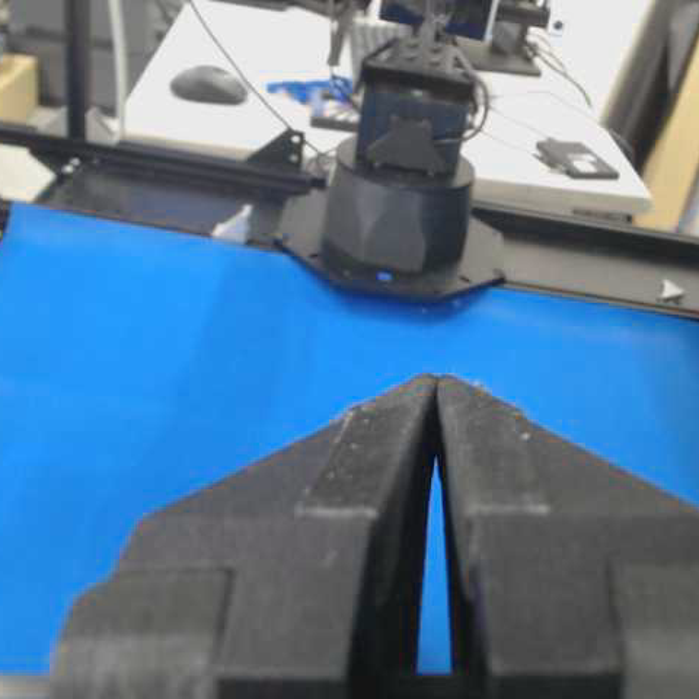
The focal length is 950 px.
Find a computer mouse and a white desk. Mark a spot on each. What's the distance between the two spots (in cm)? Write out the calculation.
Computer mouse: at (210, 86), depth: about 106.5 cm
White desk: at (229, 118), depth: about 103.1 cm
Offset across the image: about 5.3 cm
Depth offset = 106.5 - 103.1 = 3.4 cm
Distance = sqrt(offset across the image^2 + depth offset^2) = sqrt(5.3^2 + 3.4^2) = 6.3 cm
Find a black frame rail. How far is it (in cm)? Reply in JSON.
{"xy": [621, 268], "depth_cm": 81.4}
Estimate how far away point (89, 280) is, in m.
0.645
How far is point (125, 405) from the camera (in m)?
0.536
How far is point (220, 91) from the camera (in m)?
1.067
